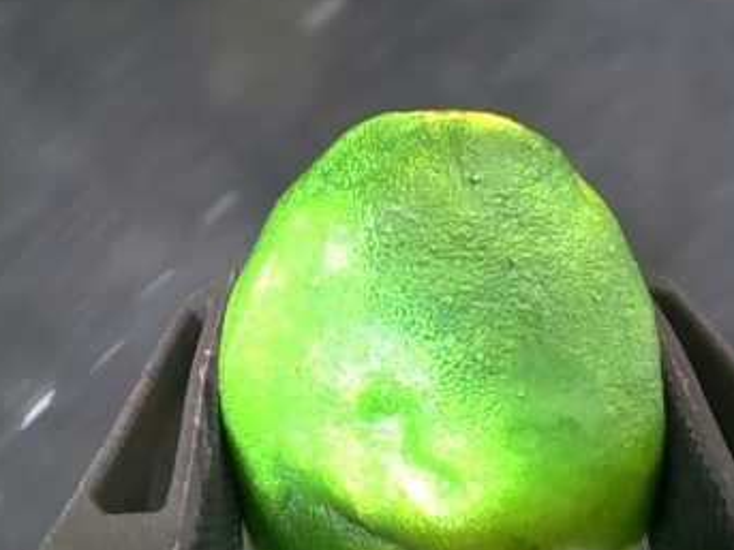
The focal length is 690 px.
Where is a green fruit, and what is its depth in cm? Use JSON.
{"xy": [446, 416], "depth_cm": 7.9}
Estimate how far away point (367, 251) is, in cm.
8.2
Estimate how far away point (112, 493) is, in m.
0.09
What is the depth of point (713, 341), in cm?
10.4
